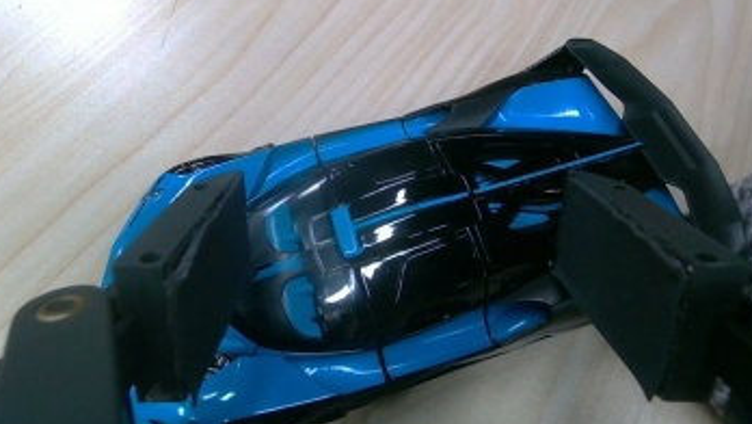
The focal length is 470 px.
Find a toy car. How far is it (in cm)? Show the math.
Location: (405, 206)
Edge pixels: (368, 126), (445, 371)
Size in the image = sqrt((445 - 368)^2 + (371 - 126)^2) = 257 px
Actual size: about 5.8 cm
Distance = focal length * actual size / size in the image = 470 * 5.8 / 257 = 10.6 cm
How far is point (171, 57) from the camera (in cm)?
16.6
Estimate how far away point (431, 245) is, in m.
0.103
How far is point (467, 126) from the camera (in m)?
0.113
